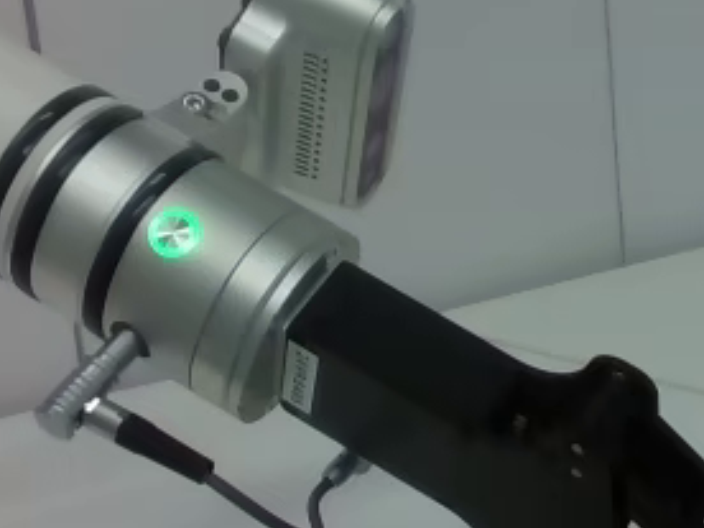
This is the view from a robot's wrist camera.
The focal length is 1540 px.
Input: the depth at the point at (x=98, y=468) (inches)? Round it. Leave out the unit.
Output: 29
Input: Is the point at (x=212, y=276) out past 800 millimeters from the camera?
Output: no
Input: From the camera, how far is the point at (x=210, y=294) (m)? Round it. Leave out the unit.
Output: 0.41
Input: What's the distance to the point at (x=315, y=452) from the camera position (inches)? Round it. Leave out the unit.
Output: 28
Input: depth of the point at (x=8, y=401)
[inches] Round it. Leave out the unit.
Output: 33
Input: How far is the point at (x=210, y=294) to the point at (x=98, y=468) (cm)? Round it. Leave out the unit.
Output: 34
